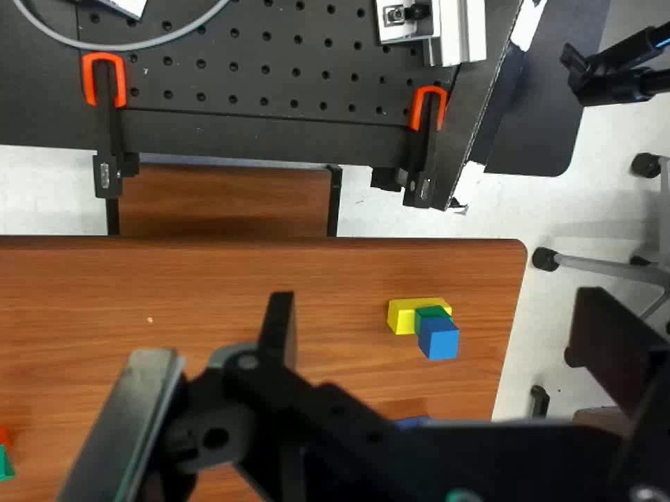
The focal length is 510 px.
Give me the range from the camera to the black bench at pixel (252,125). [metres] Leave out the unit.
0.450
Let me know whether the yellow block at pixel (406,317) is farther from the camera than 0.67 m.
no
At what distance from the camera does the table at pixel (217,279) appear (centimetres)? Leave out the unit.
49.9
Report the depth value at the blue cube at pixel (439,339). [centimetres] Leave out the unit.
47.6
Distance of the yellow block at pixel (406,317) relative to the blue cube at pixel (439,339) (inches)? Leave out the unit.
2.4
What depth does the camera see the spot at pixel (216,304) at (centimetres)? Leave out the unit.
50.9
